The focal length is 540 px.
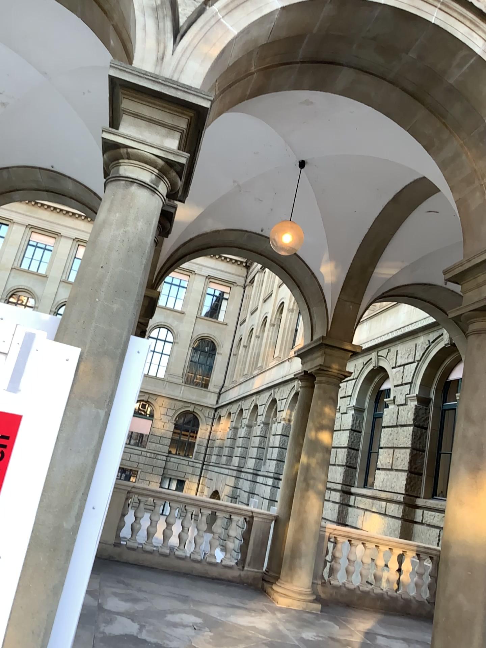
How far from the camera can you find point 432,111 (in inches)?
179

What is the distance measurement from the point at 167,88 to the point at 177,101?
89 millimetres

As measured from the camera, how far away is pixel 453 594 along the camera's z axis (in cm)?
385

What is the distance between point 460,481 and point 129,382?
248cm

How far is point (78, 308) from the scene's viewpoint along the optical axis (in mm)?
2916

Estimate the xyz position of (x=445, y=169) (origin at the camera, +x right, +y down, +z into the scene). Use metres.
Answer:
(1.82, -1.32, 4.82)

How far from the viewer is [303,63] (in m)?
4.44

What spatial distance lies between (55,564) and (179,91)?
2663mm

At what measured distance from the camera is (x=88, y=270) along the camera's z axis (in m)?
2.98

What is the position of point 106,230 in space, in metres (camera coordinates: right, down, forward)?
(-0.77, -0.49, 3.04)

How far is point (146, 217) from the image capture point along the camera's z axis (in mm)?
3104

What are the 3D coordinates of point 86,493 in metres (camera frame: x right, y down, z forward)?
(-0.86, 0.97, 2.95)

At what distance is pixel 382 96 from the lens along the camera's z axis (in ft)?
15.4

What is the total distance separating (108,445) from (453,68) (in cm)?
368

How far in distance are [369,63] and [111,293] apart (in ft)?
9.93

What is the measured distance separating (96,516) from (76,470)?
52cm

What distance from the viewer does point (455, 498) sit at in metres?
3.92

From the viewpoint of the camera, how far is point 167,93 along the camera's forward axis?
10.3 ft
